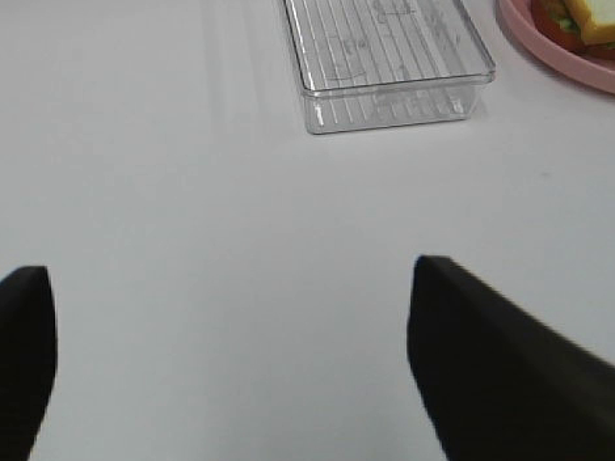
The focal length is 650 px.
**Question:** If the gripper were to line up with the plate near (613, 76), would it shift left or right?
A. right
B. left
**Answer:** A. right

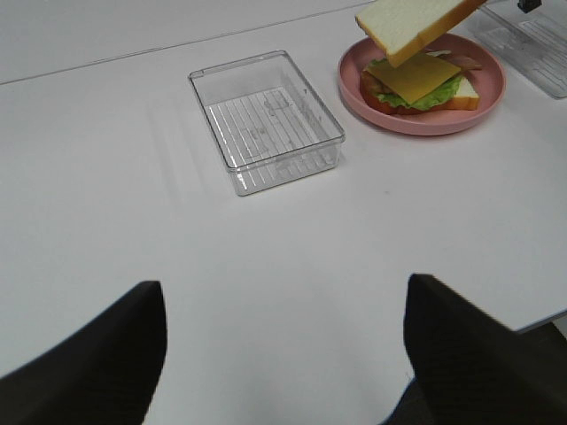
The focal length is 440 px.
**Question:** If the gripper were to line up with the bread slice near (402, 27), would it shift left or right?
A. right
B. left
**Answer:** A. right

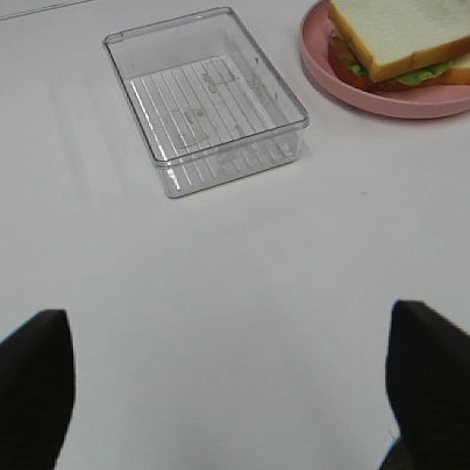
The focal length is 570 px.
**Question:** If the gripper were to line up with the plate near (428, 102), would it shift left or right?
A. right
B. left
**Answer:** A. right

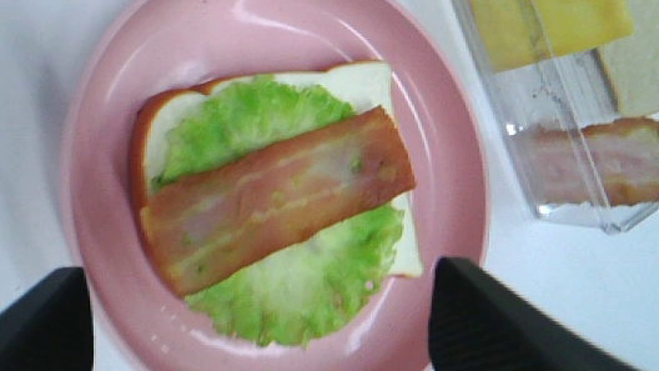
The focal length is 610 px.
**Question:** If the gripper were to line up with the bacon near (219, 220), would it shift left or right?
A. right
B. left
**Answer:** B. left

